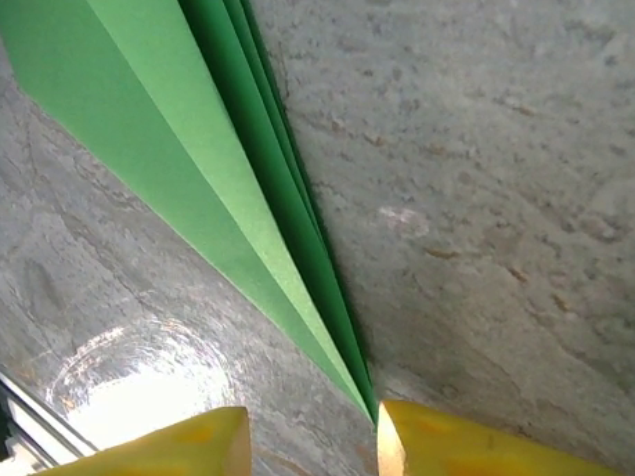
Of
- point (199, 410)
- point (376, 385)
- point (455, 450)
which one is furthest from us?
point (199, 410)

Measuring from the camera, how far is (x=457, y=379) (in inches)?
3.72

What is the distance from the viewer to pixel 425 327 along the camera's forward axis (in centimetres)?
9.5

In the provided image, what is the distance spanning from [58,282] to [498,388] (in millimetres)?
162

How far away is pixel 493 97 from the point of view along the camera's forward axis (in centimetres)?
7.3

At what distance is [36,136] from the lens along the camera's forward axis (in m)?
0.164

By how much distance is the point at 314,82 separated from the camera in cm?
9.1

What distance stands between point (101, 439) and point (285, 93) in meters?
0.190

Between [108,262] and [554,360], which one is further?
[108,262]

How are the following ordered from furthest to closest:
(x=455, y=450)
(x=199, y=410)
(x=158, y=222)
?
1. (x=199, y=410)
2. (x=158, y=222)
3. (x=455, y=450)

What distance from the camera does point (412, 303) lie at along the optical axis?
95 mm

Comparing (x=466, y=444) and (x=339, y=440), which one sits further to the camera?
(x=339, y=440)

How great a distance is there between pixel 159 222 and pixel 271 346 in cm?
4.3

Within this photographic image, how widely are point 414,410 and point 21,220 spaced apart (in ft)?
0.557

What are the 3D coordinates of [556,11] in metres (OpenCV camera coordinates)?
(0.029, -0.027, 0.064)

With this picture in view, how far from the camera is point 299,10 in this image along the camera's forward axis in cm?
8.7

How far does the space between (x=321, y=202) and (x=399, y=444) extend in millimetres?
44

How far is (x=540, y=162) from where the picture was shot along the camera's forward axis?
0.237ft

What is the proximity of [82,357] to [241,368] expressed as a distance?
0.100 m

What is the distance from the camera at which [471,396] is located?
94 mm

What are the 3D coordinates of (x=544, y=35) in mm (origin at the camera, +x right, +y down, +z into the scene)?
(28, -25, 66)

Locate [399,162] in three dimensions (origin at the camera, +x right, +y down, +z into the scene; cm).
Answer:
(1.3, -1.2, 8.6)

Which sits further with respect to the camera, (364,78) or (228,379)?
(228,379)
